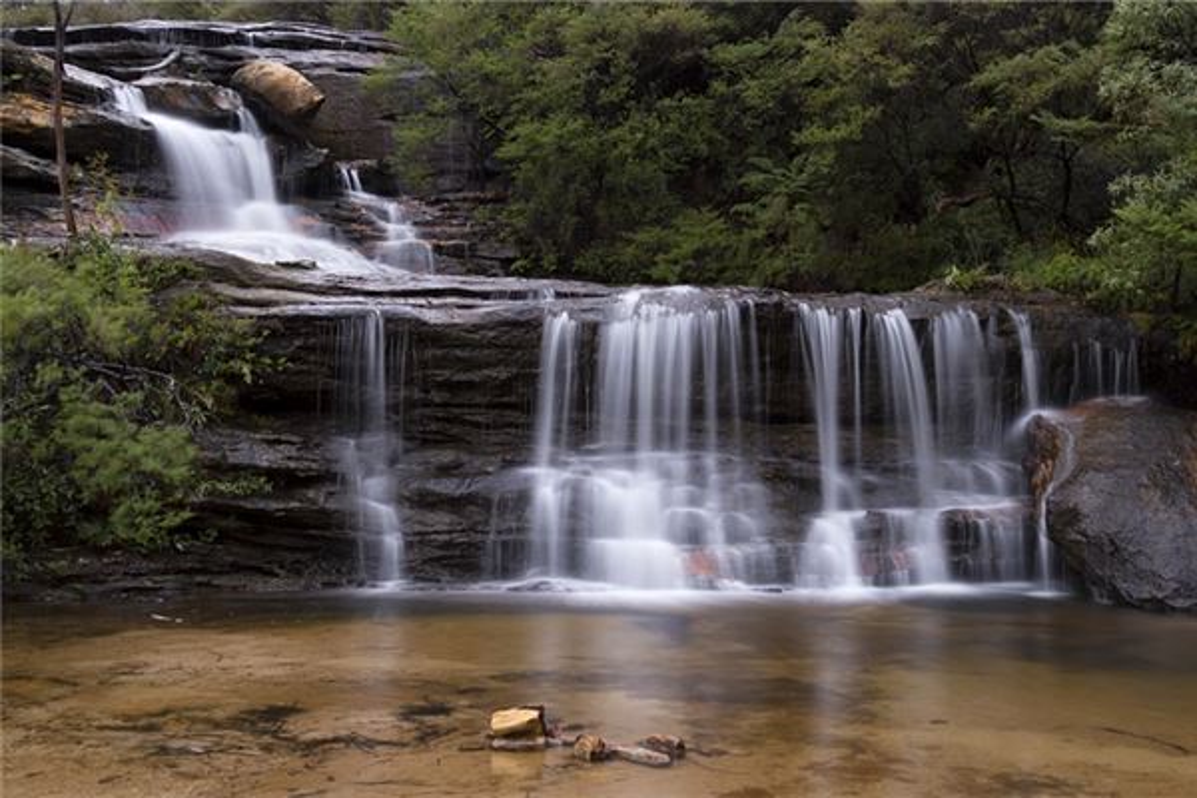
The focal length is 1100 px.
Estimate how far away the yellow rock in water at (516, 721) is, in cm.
584.0
